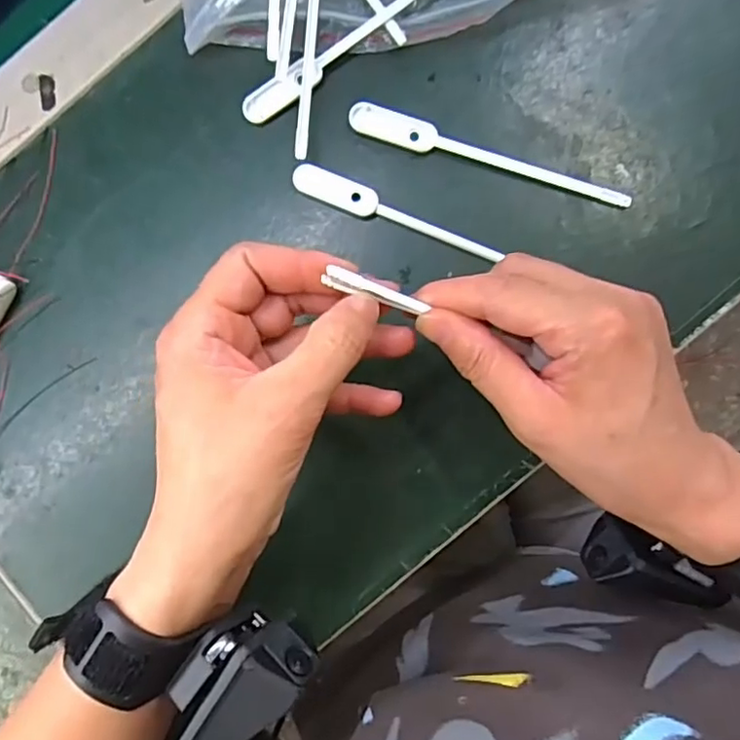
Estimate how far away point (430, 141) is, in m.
0.308
